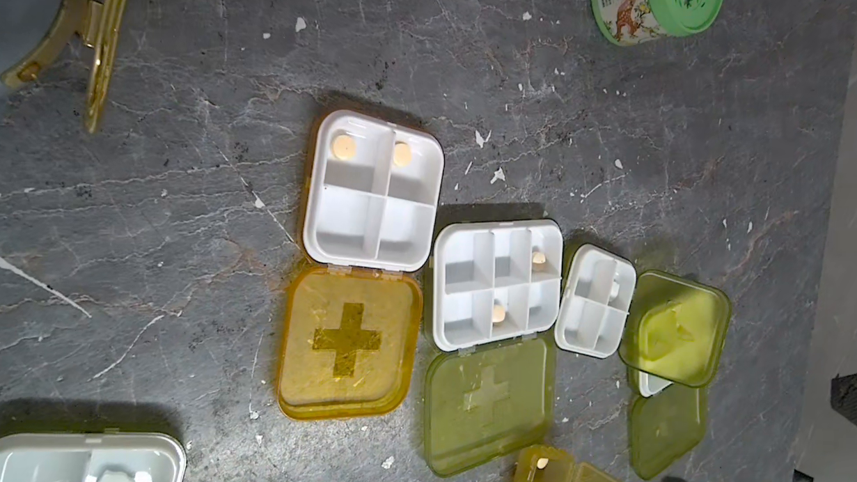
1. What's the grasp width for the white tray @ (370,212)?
A grasp on the white tray @ (370,212) requires a jaw opening of about 6.4 cm.
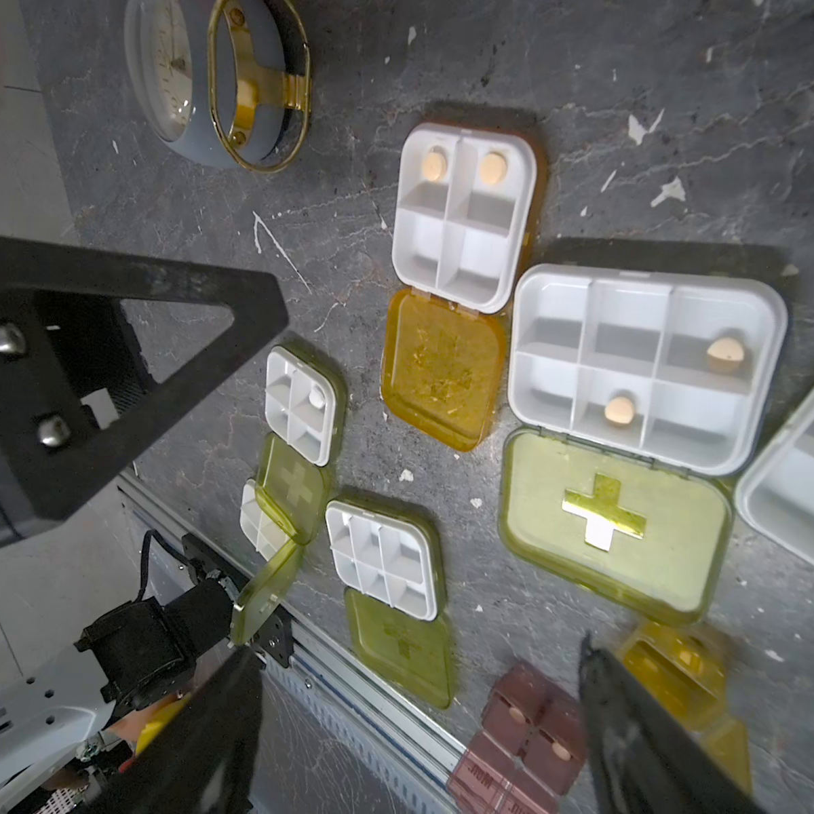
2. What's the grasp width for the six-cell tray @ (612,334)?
A grasp on the six-cell tray @ (612,334) requires a jaw opening of about 6.6 cm.
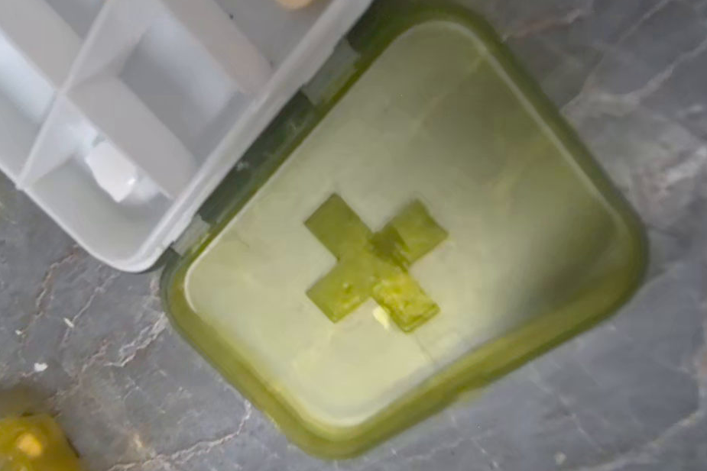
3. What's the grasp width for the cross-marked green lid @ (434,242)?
A grasp on the cross-marked green lid @ (434,242) requires a jaw opening of about 7.3 cm.
